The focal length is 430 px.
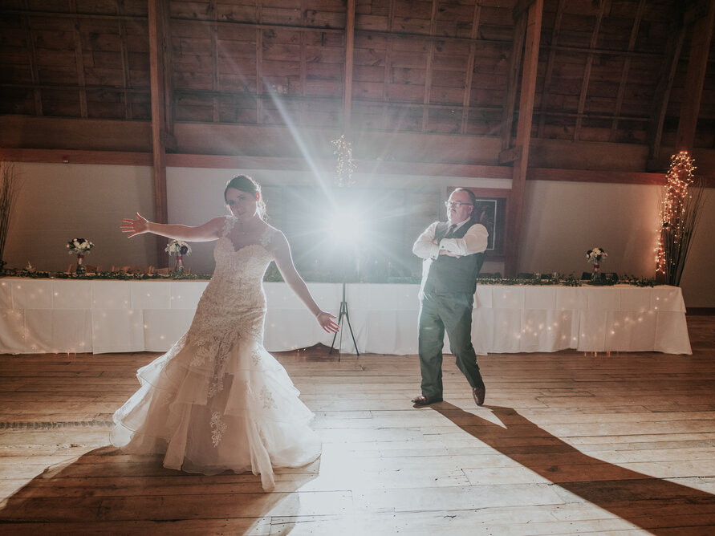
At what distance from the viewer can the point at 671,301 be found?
5.00m

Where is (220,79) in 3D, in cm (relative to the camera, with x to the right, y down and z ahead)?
(-218, -300, 694)

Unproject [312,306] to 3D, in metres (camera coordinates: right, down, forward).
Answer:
(-0.26, 0.22, 2.53)

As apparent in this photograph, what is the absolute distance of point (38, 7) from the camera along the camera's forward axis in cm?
637

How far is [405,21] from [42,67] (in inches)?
220

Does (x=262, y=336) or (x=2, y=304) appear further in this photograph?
(x=2, y=304)

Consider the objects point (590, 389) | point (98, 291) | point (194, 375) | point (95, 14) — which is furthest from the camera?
point (95, 14)

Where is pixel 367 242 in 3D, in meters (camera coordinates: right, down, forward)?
(0.16, -0.40, 6.86)

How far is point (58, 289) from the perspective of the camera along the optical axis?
454 cm

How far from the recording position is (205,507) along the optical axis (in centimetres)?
213

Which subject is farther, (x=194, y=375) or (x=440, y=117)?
(x=440, y=117)

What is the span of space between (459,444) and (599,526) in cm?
93

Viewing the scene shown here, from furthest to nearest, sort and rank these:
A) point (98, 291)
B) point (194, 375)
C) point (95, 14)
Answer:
point (95, 14)
point (98, 291)
point (194, 375)

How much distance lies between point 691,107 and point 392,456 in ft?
24.1

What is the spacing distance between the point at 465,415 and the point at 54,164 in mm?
6992

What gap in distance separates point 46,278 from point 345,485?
13.4ft

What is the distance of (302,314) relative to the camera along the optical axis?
4794 millimetres

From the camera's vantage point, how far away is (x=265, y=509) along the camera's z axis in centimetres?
212

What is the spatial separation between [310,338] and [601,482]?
3.15m

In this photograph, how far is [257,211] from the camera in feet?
8.62

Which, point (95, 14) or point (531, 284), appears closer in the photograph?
point (531, 284)

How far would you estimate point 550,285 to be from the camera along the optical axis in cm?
500

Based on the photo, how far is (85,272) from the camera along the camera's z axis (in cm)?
483
